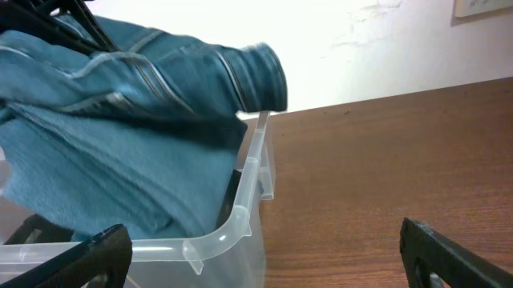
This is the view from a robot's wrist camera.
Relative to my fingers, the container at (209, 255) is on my left.
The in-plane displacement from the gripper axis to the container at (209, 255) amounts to 3 cm left and 5 cm down.
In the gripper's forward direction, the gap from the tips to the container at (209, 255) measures 4 cm.
